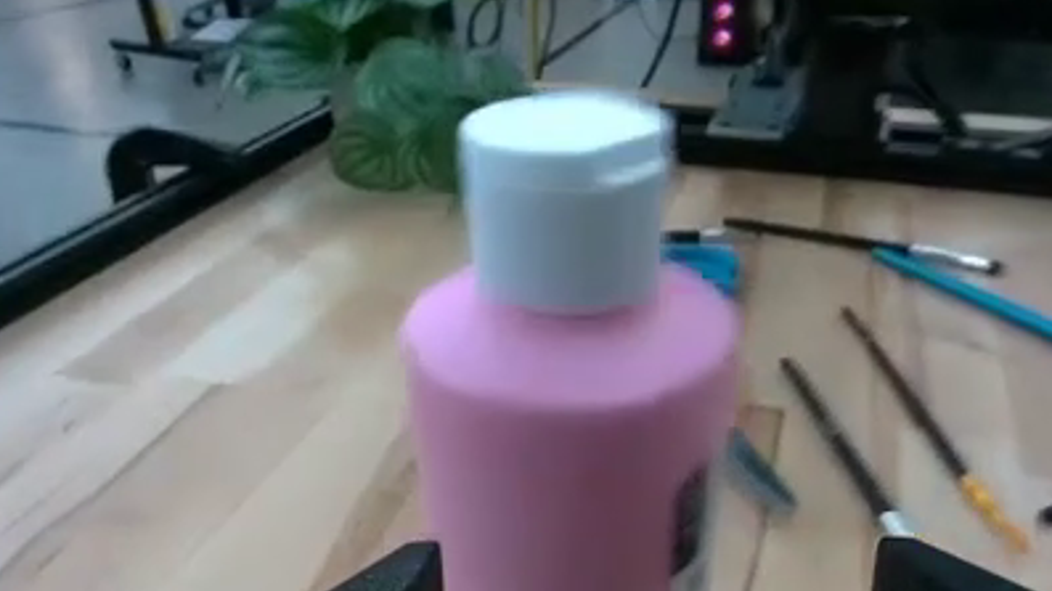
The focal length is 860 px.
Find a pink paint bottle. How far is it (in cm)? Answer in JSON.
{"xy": [571, 337], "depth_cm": 11.2}
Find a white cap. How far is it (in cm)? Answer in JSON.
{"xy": [565, 149], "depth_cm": 10.2}
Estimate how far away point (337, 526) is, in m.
0.288
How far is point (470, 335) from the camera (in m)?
0.114
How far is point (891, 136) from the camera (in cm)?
56.7
